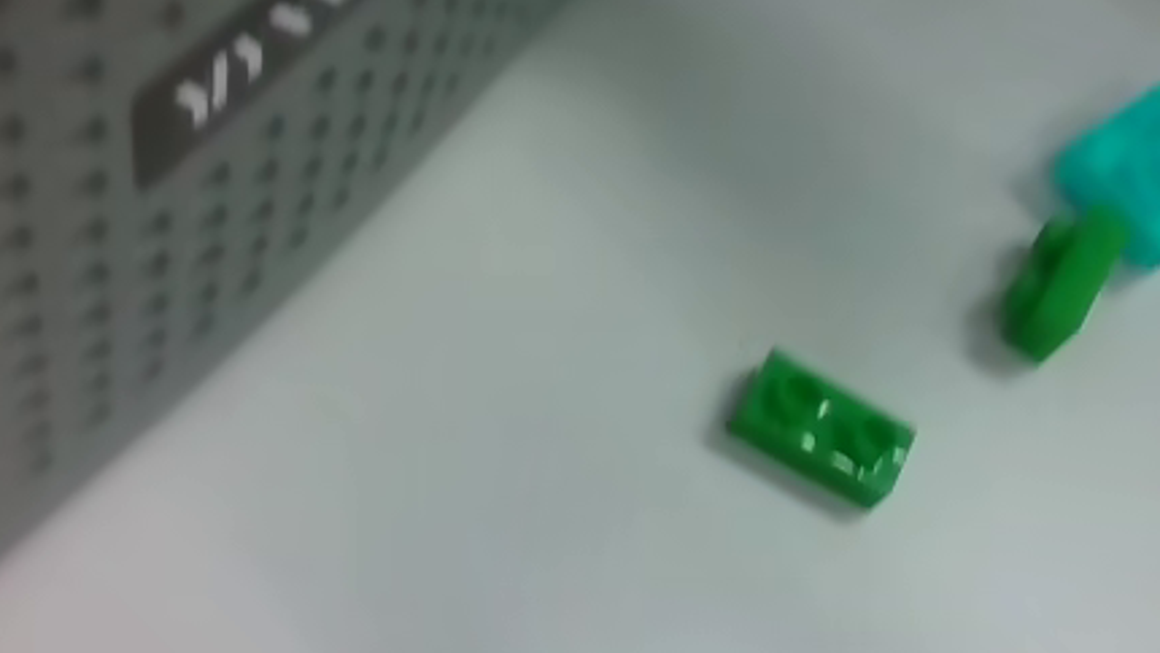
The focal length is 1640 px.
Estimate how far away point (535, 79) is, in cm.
32.0
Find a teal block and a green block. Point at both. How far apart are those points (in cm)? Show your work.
Teal block: pixel (1153, 163), depth ≈ 34.4 cm
Green block: pixel (797, 419), depth ≈ 29.3 cm
Offset across the image ≈ 9.6 cm
Depth offset = 34.4 - 29.3 = 5.1 cm
Distance = √(offset across the image² + depth offset²) = √(9.6² + 5.1²) = 10.9 cm
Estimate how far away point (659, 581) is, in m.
0.283
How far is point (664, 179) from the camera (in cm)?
31.9
